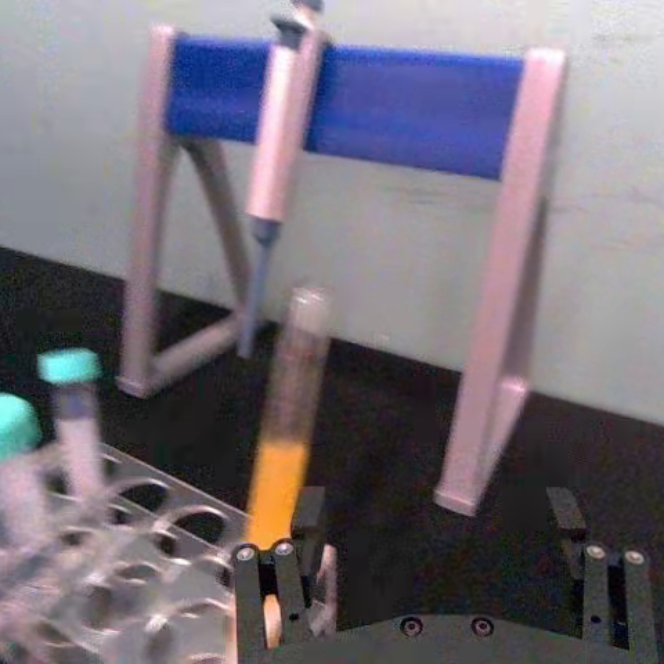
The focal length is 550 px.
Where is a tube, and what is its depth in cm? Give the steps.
Location: (285, 430)
Endpoints: (264, 414), (313, 423)
Apparent size = sqrt((313 - 264)**2 + (423 - 414)**2) = 50 px
Real size ~ 1.9 cm
Depth = focal length * real size / apparent size = 550 * 1.9 / 50 = 20.9 cm
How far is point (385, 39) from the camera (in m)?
0.430
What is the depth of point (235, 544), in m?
0.236
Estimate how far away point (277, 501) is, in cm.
21.8
